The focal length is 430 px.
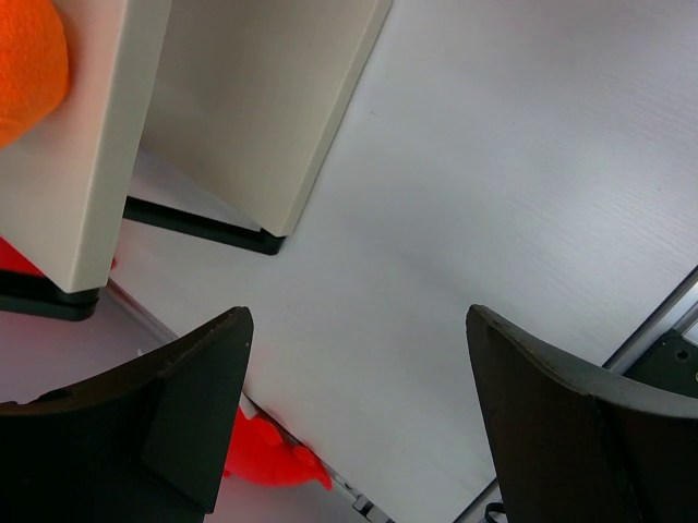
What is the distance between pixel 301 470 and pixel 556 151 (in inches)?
16.24

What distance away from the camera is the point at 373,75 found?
1.207 ft

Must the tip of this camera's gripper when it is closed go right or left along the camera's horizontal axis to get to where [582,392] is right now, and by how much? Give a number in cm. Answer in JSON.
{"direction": "right", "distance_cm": 3.8}

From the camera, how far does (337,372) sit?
0.446 meters

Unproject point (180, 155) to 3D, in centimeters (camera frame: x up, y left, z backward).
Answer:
(11.1, 18.1, -44.2)

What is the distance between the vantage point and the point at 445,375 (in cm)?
39.7

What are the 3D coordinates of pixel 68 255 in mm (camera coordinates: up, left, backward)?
(4, 150, -220)

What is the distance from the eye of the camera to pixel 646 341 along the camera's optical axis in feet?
1.062

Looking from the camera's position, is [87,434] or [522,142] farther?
[522,142]

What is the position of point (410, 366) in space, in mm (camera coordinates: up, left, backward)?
(-101, -54, -411)

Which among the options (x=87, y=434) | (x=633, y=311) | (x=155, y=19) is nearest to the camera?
(x=87, y=434)

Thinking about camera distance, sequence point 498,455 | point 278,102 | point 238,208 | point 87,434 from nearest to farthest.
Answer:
point 87,434, point 498,455, point 278,102, point 238,208

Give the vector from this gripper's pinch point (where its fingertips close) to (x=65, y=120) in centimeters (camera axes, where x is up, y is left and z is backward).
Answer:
(8.6, 13.6, -4.8)

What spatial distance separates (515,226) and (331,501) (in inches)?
15.29

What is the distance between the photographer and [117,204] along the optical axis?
0.222 m

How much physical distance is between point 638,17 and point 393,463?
0.435 metres

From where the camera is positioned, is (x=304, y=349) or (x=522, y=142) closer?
(x=522, y=142)

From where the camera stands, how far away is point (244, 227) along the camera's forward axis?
0.442 metres

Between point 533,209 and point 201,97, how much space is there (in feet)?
1.075

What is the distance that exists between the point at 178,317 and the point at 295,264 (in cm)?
19.2

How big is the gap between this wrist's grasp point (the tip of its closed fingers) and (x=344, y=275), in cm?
27.1

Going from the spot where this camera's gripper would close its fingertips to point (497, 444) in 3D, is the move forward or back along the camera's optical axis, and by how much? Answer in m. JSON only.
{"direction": "back", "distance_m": 0.034}

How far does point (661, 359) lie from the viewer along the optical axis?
319mm

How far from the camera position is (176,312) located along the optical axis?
527mm

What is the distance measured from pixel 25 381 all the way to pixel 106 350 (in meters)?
0.092

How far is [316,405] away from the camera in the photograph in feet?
1.532

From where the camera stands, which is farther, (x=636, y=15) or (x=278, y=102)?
(x=278, y=102)
